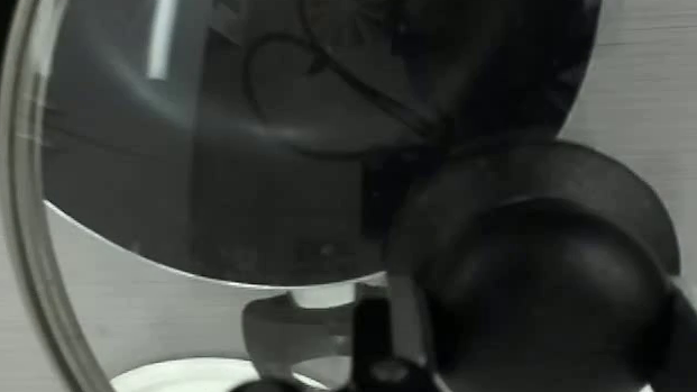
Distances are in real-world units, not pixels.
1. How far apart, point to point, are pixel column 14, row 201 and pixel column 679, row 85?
Roughly 324 mm in a straight line.
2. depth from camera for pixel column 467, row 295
Roughly 154 mm.
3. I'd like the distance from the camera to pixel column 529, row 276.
It's 152 mm away.
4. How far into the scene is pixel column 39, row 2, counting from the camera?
Somewhere near 198 mm.
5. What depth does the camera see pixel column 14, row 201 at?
I'd say 212 mm.
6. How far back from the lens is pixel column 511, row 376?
154 mm, roughly.
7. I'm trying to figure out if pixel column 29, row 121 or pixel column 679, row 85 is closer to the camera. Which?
Pretty sure it's pixel column 29, row 121.
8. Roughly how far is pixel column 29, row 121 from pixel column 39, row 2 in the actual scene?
Around 29 mm, point to point.
